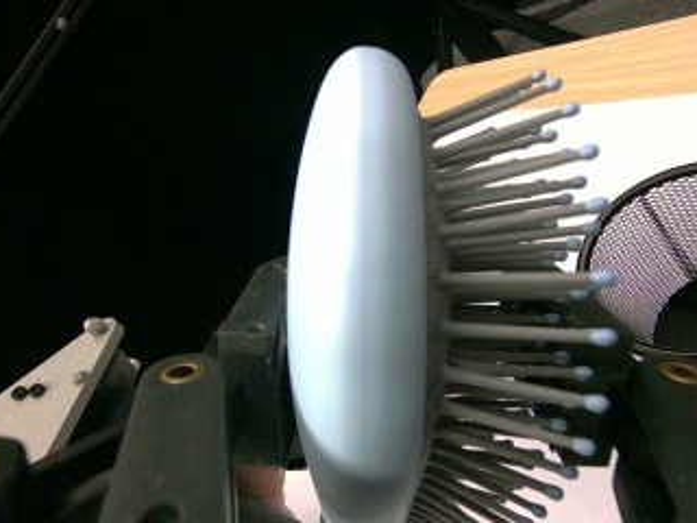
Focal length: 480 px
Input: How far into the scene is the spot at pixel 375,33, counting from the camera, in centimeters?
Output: ~138.6 cm
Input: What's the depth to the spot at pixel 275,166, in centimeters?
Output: ~129.2 cm
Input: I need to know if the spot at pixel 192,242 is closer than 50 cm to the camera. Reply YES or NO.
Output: NO
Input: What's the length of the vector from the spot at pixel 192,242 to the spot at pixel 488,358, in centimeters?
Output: ~120.7 cm
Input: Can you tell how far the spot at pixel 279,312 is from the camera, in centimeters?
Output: ~8.5 cm
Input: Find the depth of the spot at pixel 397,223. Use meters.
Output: ~0.065 m
